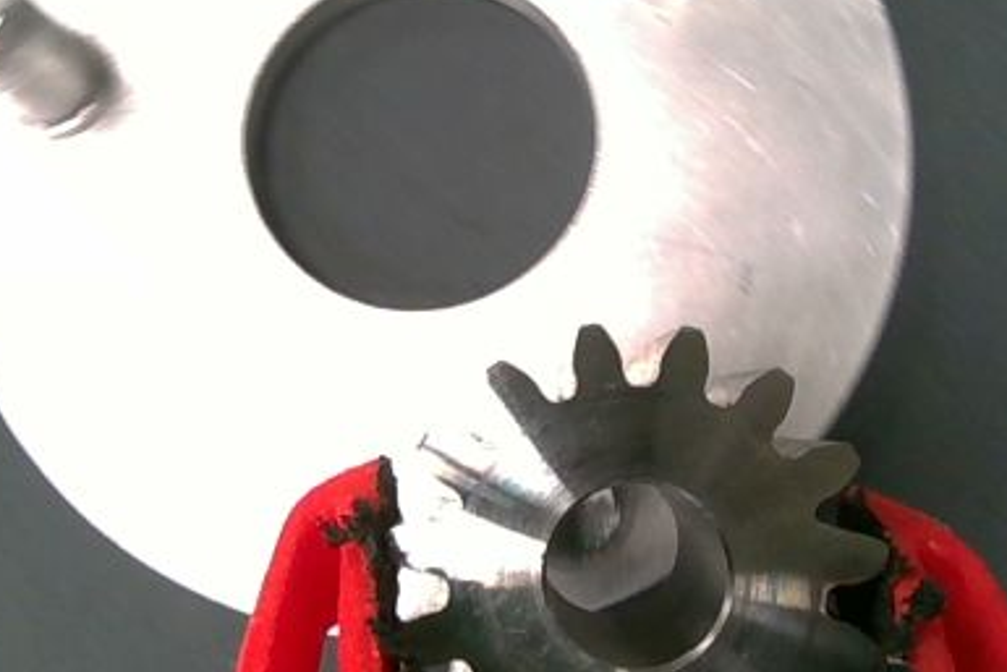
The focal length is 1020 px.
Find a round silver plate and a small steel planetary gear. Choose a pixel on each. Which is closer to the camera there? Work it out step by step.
Round silver plate: at (181, 380), depth ≈ 13.3 cm
Small steel planetary gear: at (600, 607), depth ≈ 8.4 cm
Compare the depths: 8.4 < 13.3
Closer: small steel planetary gear
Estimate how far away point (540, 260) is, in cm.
14.0
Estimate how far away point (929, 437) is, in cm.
13.6
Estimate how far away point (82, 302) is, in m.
0.134
